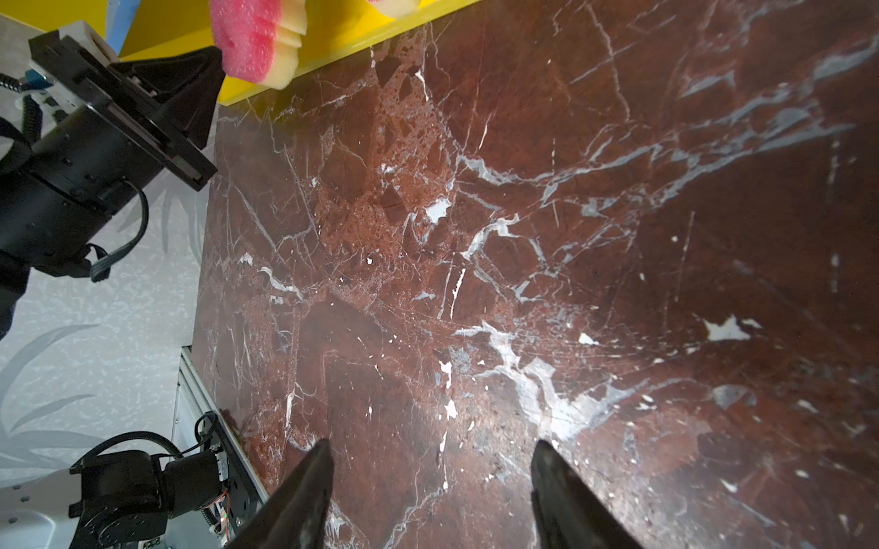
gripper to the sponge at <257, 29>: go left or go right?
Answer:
Left
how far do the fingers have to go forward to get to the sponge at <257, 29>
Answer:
245 mm
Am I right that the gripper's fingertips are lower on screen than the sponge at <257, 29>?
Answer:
Yes
